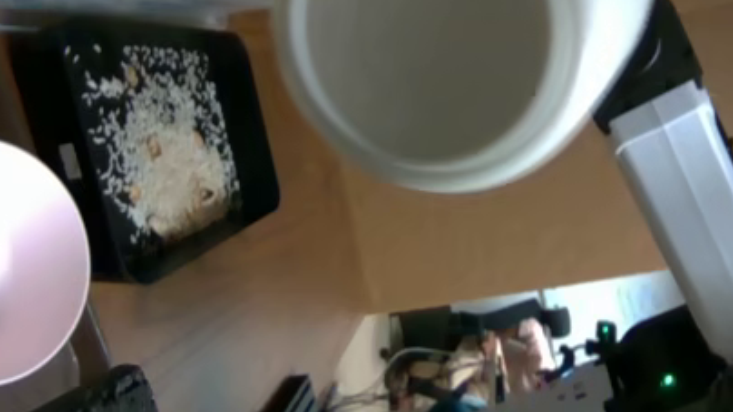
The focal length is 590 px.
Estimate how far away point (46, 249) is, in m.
0.340
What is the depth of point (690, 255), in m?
0.339
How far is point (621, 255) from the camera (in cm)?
95.8
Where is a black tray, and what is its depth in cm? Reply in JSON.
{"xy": [95, 39], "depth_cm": 44.8}
